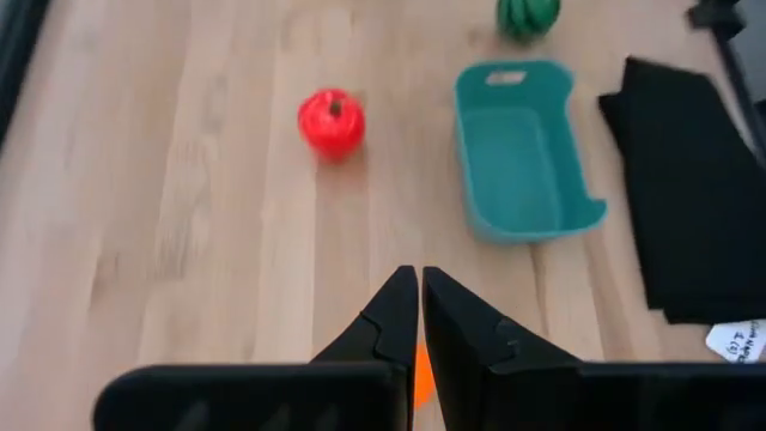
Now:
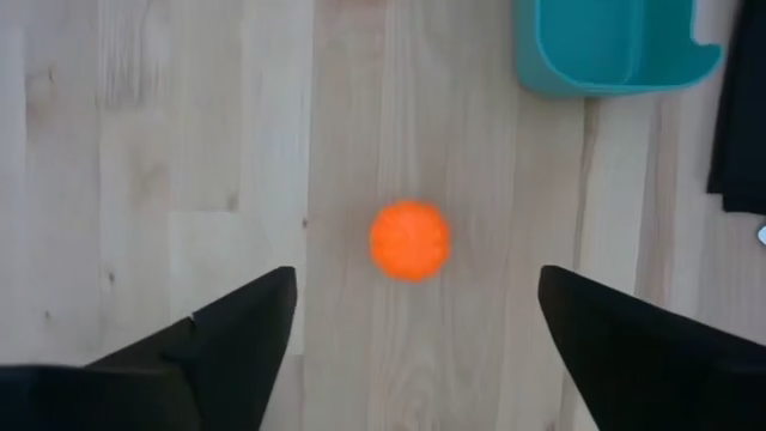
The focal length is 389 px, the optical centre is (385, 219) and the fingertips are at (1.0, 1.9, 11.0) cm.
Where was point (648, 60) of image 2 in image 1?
[566, 210]
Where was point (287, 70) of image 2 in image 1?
[296, 240]
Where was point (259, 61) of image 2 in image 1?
[274, 236]
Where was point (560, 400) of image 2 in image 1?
out of view
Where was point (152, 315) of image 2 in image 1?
out of view
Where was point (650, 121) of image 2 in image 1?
[584, 252]
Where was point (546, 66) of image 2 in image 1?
[485, 224]
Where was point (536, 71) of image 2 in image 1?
[480, 228]
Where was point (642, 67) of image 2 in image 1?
[564, 215]
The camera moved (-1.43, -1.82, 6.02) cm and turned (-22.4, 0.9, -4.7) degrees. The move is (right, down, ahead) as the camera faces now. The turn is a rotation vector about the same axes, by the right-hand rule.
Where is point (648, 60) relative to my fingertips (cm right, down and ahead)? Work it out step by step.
Same point in image 1: (566, 210)
Lens distortion: small
With the camera's turn undone = (566, 210) rotated by (22.4, -0.9, 4.7) degrees = (580, 66)
Parallax in x = 580 - 648 = -68 px
Pixels from centre = 580 - 385 = 195 px
Depth = (focal length × move right - pixels from centre × move ahead) / parallax = (389 × (-1.43) - 195 × 6.02) / (-68) = (-556.27 - 1173.9) / (-68) = -1730.17 / (-68) = 25.4 cm
Right of the camera ≈ 17.4 cm
Down from the camera ≈ -10.5 cm
From the fingertips = (right, down, depth) - fingertips = (17.4, -10.5, 25.4) - (1.0, 1.9, 11.0) = (16.4, -12.4, 14.4) cm
Is that point where the fingertips would close? no
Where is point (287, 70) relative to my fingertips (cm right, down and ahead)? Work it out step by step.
Same point in image 1: (296, 240)
Lens distortion: small
With the camera's turn undone = (296, 240) rotated by (22.4, -0.9, 4.7) degrees = (289, 74)
Parallax in y = 74 - 70 = 4 px, too small to triangulate
Depth ≈ 25.2 cm
Right of the camera ≈ -6.4 cm
Down from the camera ≈ -9.8 cm
From the fingertips = (right, down, depth) - fingertips = (-6.4, -9.8, 25.2) - (1.0, 1.9, 11.0) = (-7.4, -11.7, 14.2) cm
Is that point where the fingertips would close? no
